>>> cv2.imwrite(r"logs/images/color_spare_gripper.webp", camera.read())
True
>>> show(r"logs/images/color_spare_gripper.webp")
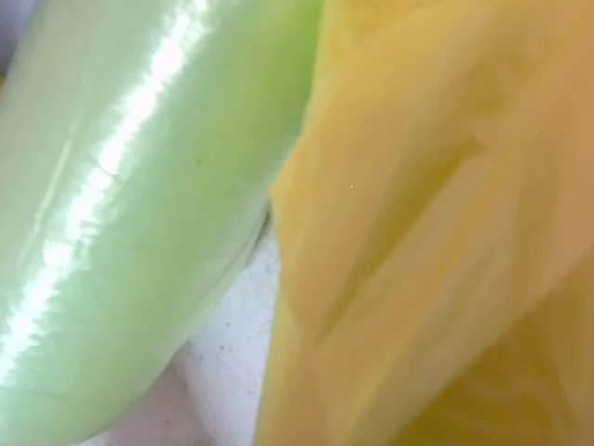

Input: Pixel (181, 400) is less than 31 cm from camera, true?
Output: Yep.
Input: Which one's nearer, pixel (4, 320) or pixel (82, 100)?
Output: Pixel (82, 100).
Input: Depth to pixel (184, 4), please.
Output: 8.6 cm.
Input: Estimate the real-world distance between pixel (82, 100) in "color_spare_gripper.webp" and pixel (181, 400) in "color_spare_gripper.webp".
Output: 8.9 cm.
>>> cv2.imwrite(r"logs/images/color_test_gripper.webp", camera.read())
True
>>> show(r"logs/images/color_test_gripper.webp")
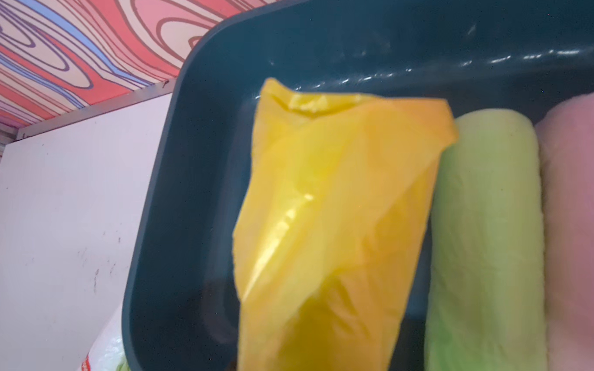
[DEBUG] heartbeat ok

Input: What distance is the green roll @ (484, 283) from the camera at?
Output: 13.6 cm.
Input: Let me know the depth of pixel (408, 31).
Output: 20.6 cm.
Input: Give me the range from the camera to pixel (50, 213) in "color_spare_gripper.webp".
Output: 11.6 cm.
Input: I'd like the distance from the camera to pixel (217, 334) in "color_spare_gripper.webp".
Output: 15.9 cm.
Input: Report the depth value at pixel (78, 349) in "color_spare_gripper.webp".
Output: 13.0 cm.
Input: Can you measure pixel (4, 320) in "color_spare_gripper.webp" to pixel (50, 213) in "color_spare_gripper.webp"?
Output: 2.5 cm.
